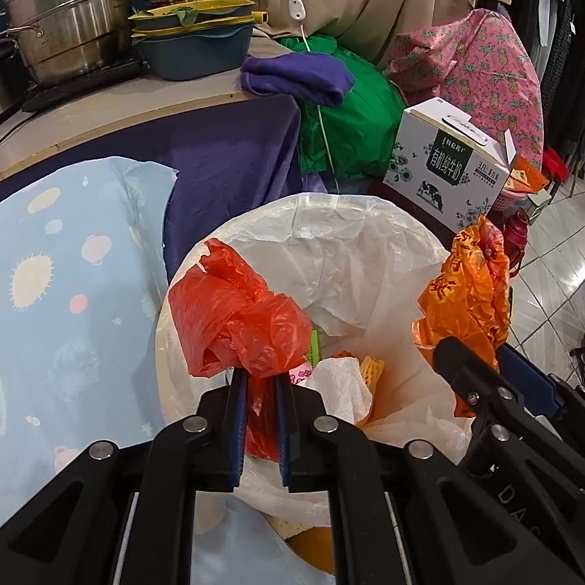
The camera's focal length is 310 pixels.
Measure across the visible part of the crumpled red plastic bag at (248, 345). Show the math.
Actual size ≈ 4.3 cm
Edge pixels: (206, 377), (299, 307)
Apparent size = √((299 − 206)² + (377 − 307)²) = 116 px
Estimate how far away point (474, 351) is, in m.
0.116
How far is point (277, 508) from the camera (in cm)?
13.2
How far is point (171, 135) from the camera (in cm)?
51.8
